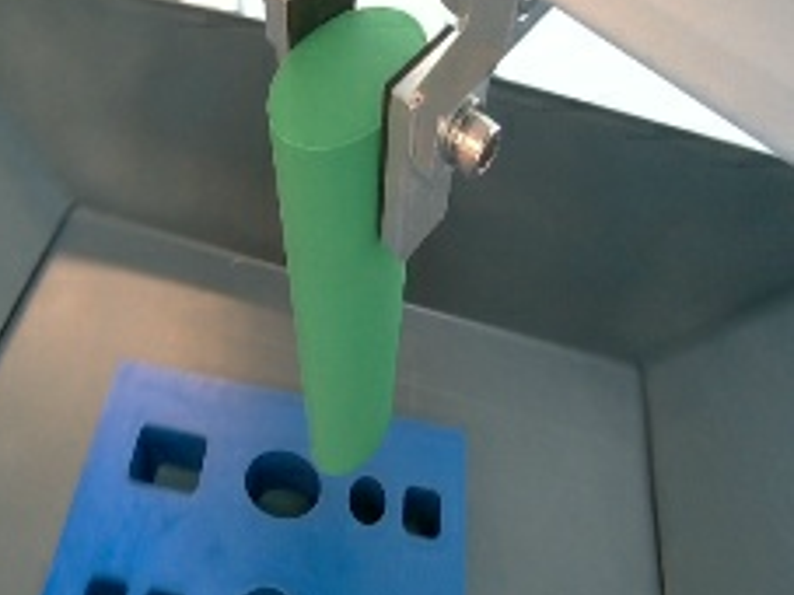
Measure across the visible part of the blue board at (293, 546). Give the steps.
Physical span ≈ 22.9 cm
Edges: (61, 546), (463, 546)
Apparent span = 463 − 61 = 402 px
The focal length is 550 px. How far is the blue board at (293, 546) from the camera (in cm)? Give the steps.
Depth = focal length × physical span ÷ apparent span = 550 × 22.9 ÷ 402 = 31.3 cm
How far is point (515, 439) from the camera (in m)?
0.403
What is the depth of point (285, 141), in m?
0.119
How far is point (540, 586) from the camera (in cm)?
35.7
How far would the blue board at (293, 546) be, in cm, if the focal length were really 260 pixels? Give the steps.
Depth = focal length × physical span ÷ apparent span = 260 × 22.9 ÷ 402 = 14.8 cm
